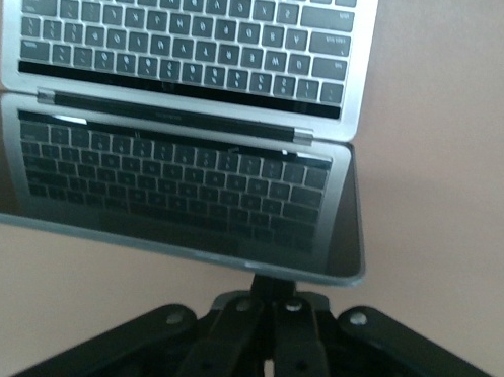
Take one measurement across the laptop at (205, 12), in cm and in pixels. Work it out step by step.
Real size ≈ 30.2 cm
Endpoints: (4, 8), (374, 17)
Size in the image = √((374 − 4)² + (17 − 8)²) = 370 px
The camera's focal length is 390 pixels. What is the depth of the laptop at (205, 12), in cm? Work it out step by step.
Depth = focal length × real size ÷ size in the image = 390 × 30.2 ÷ 370 = 31.8 cm
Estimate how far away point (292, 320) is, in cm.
11.0
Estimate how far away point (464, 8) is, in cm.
29.7
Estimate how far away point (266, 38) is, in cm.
30.5
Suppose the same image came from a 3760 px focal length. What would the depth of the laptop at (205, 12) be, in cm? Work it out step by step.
Depth = focal length × real size ÷ size in the image = 3760 × 30.2 ÷ 370 = 306.9 cm
